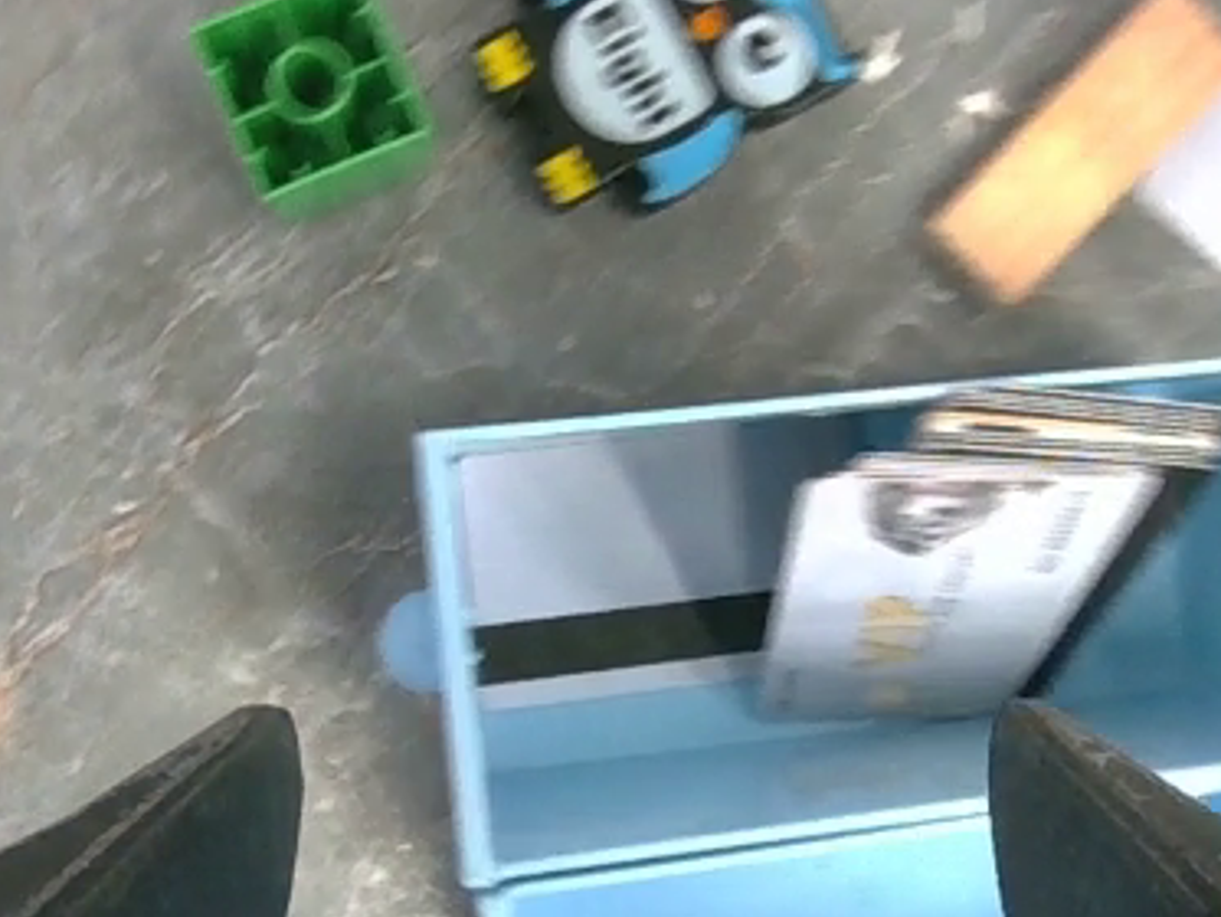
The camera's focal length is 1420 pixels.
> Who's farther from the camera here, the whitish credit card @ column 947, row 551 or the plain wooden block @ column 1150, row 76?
The plain wooden block
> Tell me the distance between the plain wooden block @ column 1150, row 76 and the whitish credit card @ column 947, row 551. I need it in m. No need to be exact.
Roughly 0.12 m
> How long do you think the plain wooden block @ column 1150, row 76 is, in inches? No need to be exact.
Roughly 3 in
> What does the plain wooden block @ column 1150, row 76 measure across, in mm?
Roughly 26 mm
